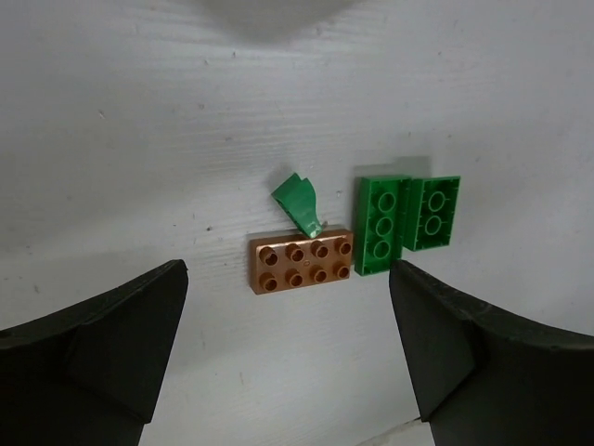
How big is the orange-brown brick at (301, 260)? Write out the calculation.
Real size ≈ 6.4 cm
Opposite edges: (250, 267), (351, 255)
Size in the image = √((351 − 250)² + (267 − 255)²) = 102 px
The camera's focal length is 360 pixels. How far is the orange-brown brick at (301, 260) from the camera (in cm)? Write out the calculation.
Distance = focal length × real size ÷ size in the image = 360 × 6.4 ÷ 102 = 22.6 cm
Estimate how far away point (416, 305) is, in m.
0.113
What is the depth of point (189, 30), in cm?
16.2
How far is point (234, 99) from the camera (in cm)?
18.0
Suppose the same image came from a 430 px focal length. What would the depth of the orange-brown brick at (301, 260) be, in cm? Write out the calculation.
Distance = focal length × real size ÷ size in the image = 430 × 6.4 ÷ 102 = 27.0 cm
